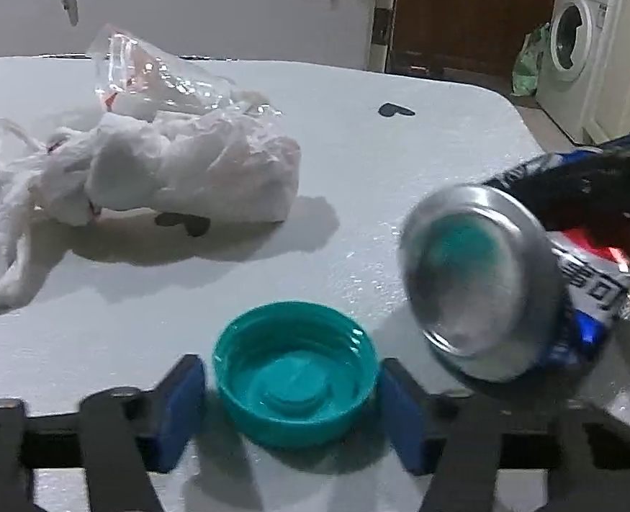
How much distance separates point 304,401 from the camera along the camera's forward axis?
150 millimetres

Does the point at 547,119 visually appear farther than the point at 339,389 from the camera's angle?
Yes

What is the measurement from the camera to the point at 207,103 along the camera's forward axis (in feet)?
1.018

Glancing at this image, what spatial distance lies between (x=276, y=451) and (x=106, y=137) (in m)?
0.138

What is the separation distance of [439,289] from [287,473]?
74mm

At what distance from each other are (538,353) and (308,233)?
12.2 cm

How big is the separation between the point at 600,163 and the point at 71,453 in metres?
0.156

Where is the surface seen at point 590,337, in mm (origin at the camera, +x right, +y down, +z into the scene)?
(85, 25, 150)

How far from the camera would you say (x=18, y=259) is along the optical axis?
192mm

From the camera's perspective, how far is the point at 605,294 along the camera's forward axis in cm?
14.9

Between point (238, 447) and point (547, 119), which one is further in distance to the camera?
point (547, 119)

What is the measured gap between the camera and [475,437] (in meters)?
0.087

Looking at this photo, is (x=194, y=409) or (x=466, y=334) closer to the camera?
(x=194, y=409)

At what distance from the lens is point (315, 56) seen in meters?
0.931

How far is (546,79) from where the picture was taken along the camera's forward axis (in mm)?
2553

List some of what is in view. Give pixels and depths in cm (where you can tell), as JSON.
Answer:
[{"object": "pale bench", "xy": [351, 152], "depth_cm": 31.1}, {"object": "teal bottle cap", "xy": [297, 373], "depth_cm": 15.7}, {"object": "white plastic bag", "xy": [156, 173], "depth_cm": 21.1}, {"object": "clear wrapper", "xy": [156, 76]}]

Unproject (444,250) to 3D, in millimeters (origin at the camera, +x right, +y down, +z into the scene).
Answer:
(41, -1, 165)

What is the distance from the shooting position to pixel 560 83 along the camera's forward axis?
2391 mm
